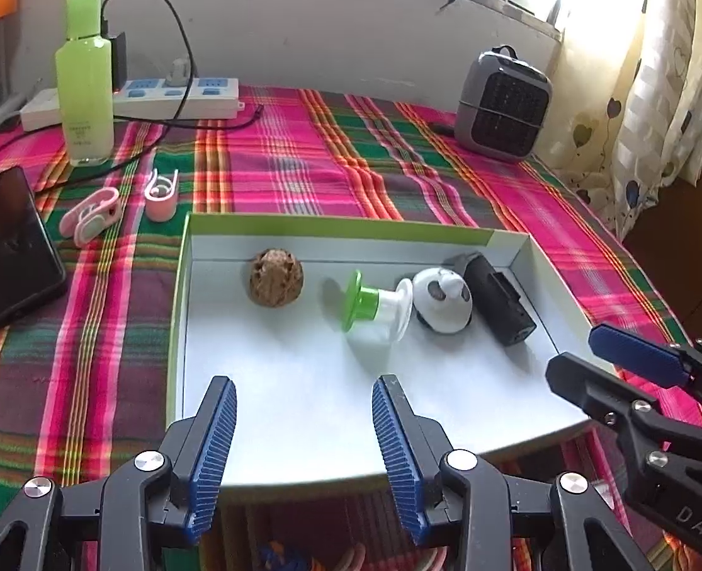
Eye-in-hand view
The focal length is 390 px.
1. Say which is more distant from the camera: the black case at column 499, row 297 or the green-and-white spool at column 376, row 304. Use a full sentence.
For the black case at column 499, row 297 versus the green-and-white spool at column 376, row 304, the deeper object is the black case.
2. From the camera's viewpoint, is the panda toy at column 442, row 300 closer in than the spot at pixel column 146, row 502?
Nope
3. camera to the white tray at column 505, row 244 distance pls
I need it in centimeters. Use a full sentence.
The camera sees the white tray at column 505, row 244 at a depth of 27.0 centimetres.
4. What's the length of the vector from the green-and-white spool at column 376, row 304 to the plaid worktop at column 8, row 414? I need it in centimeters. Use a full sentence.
From the green-and-white spool at column 376, row 304 to the plaid worktop at column 8, row 414 it is 19.5 centimetres.
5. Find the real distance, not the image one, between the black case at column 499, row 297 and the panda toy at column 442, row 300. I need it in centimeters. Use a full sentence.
As the crow flies, the black case at column 499, row 297 to the panda toy at column 442, row 300 is 4.2 centimetres.
